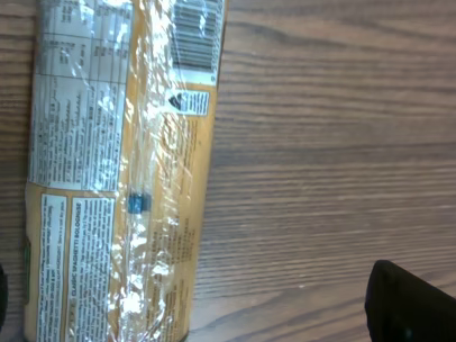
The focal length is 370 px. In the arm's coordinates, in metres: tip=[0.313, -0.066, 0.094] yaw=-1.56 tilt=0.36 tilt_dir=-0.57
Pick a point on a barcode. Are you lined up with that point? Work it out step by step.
Barcode: pixel (197, 32)
Where the gripper would land: (146, 200)
Gap right in the picture: about 0.023 m
Gap up in the picture: about 0.075 m
Picture right, in the arm's axes = (cos(yaw), sin(yaw)) = (cos(-1.56), sin(-1.56)) = (0.011, -1.000)
Picture up, in the arm's axes = (-sin(yaw), cos(yaw)) = (1.000, 0.011)
Move = gap right * picture right + gap up * picture up = 0.023 * (0.011, -1.000) + 0.075 * (1.000, 0.011) = (0.075, -0.022) m
Target = tip + move = (0.313, -0.066) + (0.075, -0.022) = (0.388, -0.088) m
Length of the move = sqrt(0.075^2 + (-0.022)^2) = 0.078 m
Lined up (within 0.02 m)? 0.078 >= 0.02, so no
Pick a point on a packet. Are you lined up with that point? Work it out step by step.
Packet: pixel (118, 151)
Where the gripper would land: (146, 200)
Gap right in the picture: about -0.013 m
Gap up in the picture: about 0.023 m
Picture right, in the arm's axes = (cos(yaw), sin(yaw)) = (cos(-1.56), sin(-1.56)) = (0.011, -1.000)
Picture up, in the arm's axes = (-sin(yaw), cos(yaw)) = (1.000, 0.011)
Move = gap right * picture right + gap up * picture up = -0.013 * (0.011, -1.000) + 0.023 * (1.000, 0.011) = (0.023, 0.013) m
Target = tip + move = (0.313, -0.066) + (0.023, 0.013) = (0.336, -0.053) m
Length of the move = sqrt(0.023^2 + 0.013^2) = 0.026 m
Lined up (within 0.02 m)? 0.026 >= 0.02, so no
